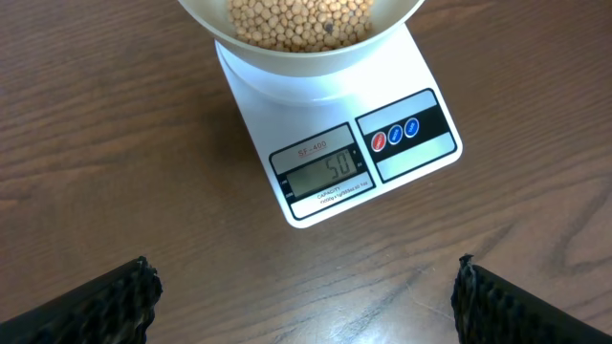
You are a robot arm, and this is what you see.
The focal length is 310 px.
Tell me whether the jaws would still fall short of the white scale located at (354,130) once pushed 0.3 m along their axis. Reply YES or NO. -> NO.
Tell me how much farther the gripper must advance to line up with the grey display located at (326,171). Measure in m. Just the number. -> 0.146
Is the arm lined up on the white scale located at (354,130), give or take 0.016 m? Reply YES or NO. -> NO.
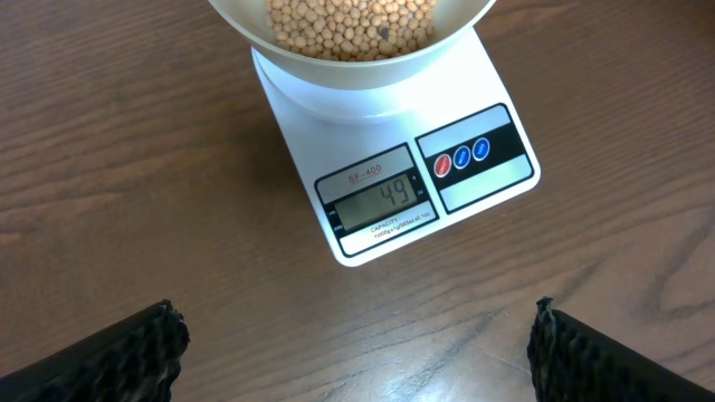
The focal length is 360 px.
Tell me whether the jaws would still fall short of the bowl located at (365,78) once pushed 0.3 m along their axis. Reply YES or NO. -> NO.
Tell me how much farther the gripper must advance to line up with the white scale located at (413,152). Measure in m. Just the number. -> 0.162
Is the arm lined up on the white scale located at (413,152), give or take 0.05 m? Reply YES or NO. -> YES.
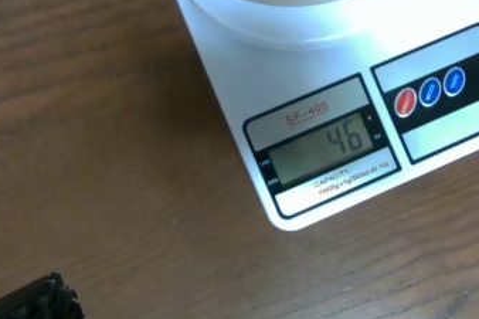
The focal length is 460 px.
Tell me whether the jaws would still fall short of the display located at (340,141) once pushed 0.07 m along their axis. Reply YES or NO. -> YES.
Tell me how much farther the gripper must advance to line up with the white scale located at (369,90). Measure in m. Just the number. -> 0.161
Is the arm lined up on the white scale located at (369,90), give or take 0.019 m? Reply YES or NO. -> NO.
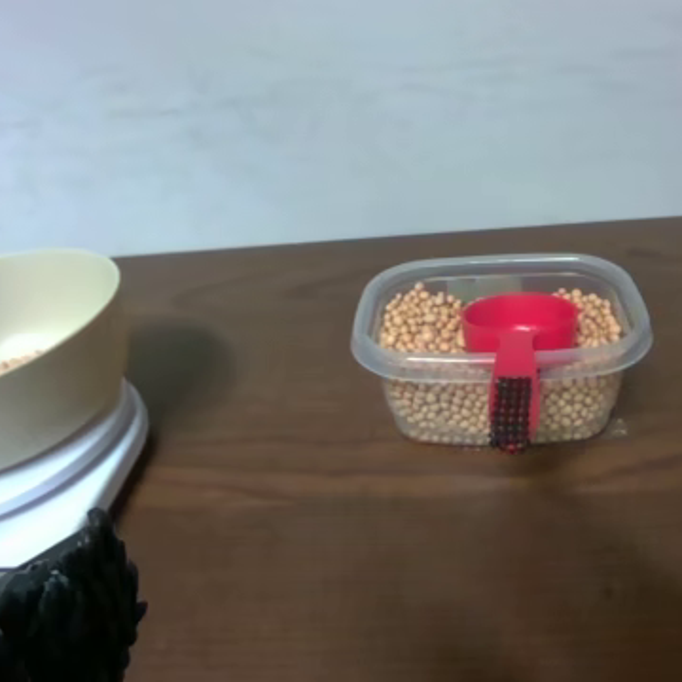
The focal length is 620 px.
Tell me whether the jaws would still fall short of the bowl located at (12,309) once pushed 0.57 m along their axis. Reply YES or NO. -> NO.
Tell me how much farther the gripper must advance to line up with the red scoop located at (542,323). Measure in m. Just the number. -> 0.250
